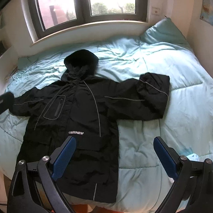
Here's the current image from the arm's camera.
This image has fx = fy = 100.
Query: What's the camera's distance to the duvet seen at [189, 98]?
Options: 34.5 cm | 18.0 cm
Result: 34.5 cm
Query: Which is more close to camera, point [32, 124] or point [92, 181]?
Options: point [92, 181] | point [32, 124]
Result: point [92, 181]
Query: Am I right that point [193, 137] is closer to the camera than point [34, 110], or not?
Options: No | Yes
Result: Yes
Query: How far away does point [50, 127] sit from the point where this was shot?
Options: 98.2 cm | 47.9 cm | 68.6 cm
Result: 47.9 cm
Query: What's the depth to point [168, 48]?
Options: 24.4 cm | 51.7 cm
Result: 51.7 cm
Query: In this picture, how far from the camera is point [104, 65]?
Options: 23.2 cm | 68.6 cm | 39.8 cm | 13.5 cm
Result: 68.6 cm
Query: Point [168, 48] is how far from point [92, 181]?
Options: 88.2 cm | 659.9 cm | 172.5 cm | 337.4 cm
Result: 88.2 cm
